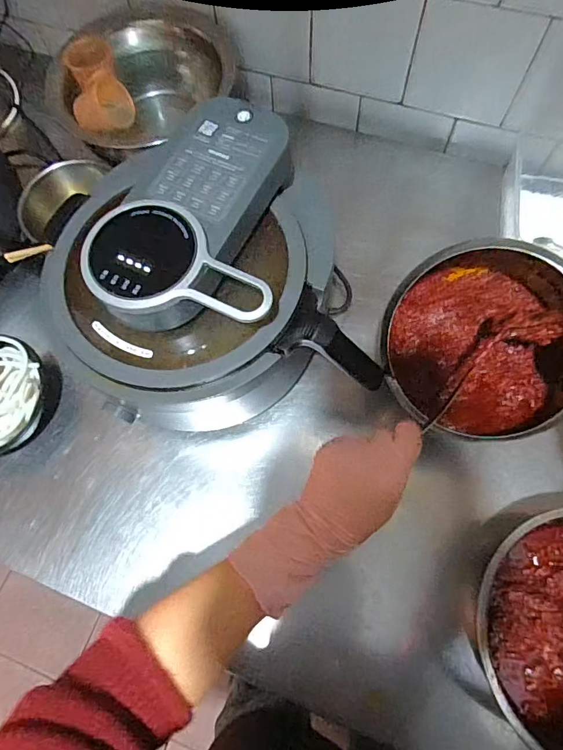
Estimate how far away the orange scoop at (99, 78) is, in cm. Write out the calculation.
Endpoints: (89, 35), (108, 132)
Actual span ≈ 14.5 cm
Span in pixels = √((108 - 89)² + (132 - 35)²) = 99 px
Focal length ≈ 450 px
Depth = focal length · actual span / span in pixels = 450 · 14.5 / 99 = 65.9 cm
